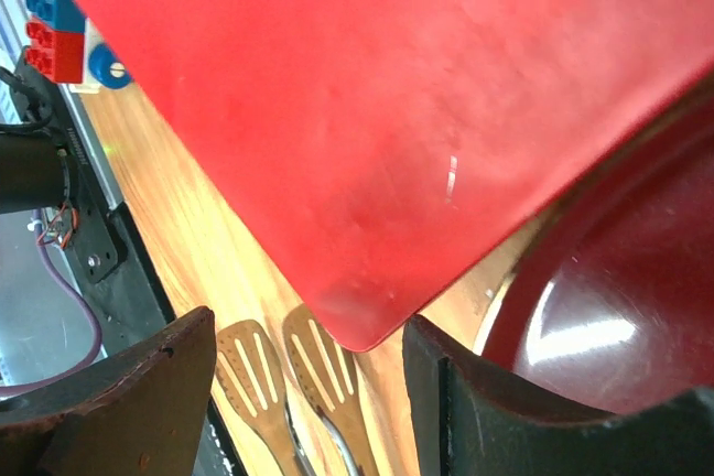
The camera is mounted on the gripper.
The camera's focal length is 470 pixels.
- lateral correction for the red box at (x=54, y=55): left by 6.4in
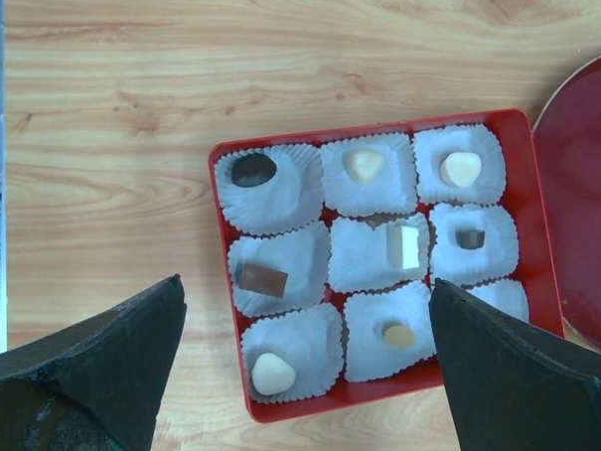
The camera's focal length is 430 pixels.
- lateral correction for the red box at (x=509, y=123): right by 6.5in
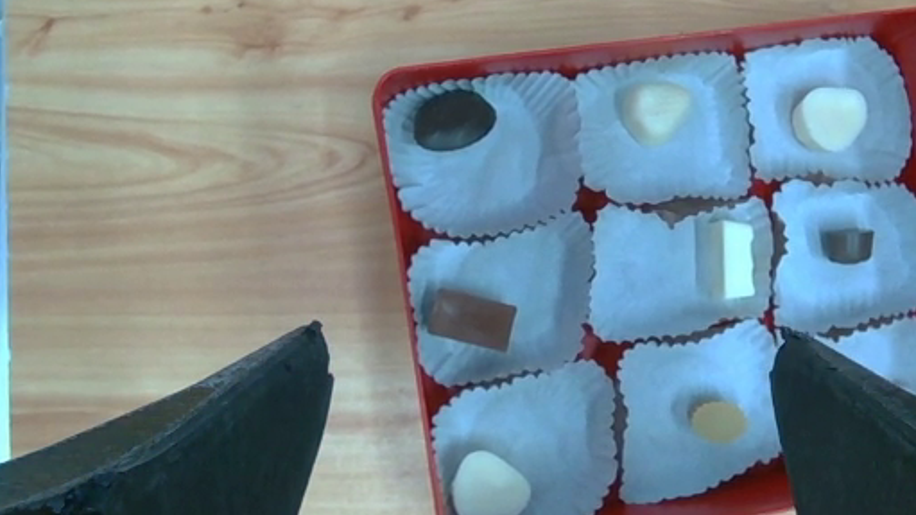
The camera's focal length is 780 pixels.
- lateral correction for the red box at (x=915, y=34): right by 6.5in
